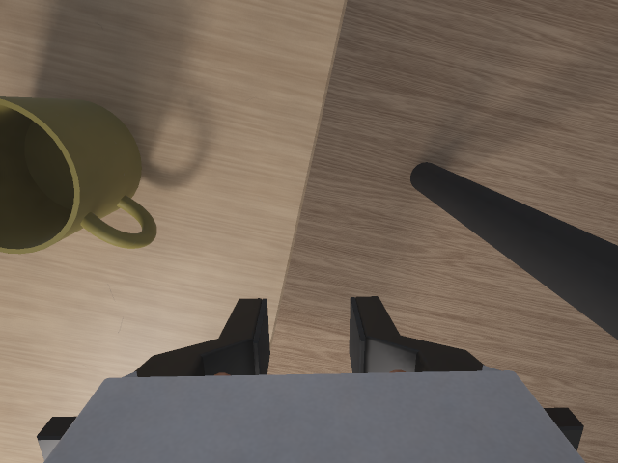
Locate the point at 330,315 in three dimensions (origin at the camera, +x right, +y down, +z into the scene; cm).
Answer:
(7.5, 29.0, 129.2)

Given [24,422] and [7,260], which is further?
[24,422]

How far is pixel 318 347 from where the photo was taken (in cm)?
133.1

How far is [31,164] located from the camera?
28.2 cm

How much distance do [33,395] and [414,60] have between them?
1.08 metres

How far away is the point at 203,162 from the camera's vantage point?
0.29 metres

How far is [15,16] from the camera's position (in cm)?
25.5

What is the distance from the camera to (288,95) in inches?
10.68

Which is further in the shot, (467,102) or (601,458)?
(601,458)

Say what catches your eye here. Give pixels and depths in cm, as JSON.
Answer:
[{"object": "mug", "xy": [48, 177], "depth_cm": 28.5}]

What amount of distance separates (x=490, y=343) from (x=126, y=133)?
4.566 ft

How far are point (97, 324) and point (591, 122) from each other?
1328mm

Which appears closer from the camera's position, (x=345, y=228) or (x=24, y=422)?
(x=24, y=422)

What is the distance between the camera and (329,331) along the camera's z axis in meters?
1.31

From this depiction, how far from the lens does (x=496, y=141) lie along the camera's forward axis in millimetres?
1111

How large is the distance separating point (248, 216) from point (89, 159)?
0.12m

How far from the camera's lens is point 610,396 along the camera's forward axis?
1.41 meters

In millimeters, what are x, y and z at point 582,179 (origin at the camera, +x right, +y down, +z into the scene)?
(836, -158, 1149)
